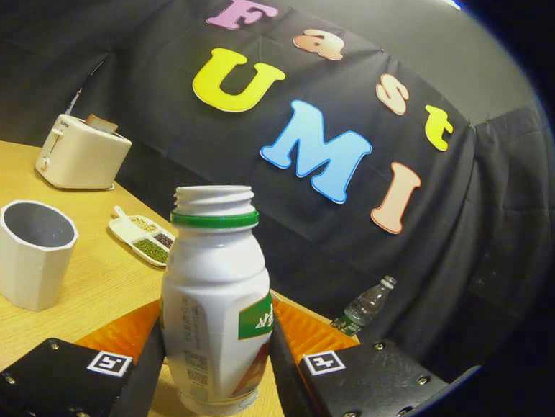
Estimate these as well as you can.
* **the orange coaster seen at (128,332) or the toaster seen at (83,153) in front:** the orange coaster
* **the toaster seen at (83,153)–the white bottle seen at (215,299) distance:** 47 centimetres
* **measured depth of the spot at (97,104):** 62 centimetres
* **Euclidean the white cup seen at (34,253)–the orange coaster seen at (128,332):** 11 centimetres
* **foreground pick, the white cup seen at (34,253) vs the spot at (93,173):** the white cup seen at (34,253)
